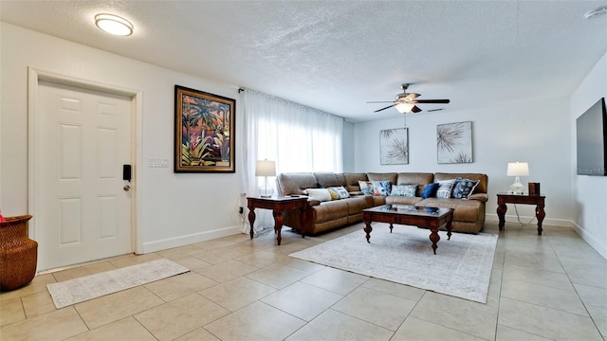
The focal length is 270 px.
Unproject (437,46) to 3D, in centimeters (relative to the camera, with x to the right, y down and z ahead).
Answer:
(145, -134, 293)

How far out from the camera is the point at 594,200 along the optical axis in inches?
141

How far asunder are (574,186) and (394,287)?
460 cm

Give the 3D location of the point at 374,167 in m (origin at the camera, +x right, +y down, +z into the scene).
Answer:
(1.87, -0.09, 7.18)

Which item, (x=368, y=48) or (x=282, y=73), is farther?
(x=282, y=73)

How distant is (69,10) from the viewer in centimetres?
230

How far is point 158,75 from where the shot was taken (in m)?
3.53

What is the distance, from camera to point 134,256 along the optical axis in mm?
3258

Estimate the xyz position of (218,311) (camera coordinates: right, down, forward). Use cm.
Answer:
(-61, 101, 195)

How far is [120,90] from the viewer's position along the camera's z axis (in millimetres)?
3201

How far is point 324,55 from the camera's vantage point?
10.3ft

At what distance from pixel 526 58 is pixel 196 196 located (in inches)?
179

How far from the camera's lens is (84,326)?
1762 mm

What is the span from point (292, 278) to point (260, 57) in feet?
8.15

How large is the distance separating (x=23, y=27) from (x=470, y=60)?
4.75 m

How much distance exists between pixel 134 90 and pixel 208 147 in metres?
1.15

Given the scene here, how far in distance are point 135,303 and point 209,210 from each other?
2001mm

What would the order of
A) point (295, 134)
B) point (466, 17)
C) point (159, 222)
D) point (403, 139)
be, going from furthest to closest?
1. point (403, 139)
2. point (295, 134)
3. point (159, 222)
4. point (466, 17)

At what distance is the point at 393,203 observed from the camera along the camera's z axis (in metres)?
5.39

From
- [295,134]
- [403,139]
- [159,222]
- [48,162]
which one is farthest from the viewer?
[403,139]

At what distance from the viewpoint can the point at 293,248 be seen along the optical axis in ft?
11.7

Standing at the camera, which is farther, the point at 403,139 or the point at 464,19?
the point at 403,139

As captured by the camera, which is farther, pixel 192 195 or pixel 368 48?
pixel 192 195
